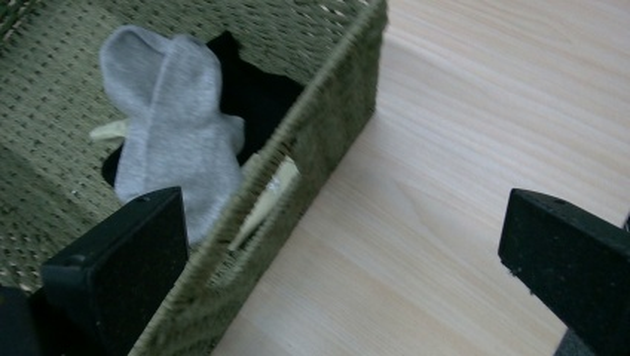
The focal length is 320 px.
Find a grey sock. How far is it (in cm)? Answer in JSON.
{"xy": [161, 70], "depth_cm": 21.4}
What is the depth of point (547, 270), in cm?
7.7
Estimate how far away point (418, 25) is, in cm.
27.3
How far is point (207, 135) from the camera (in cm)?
21.7
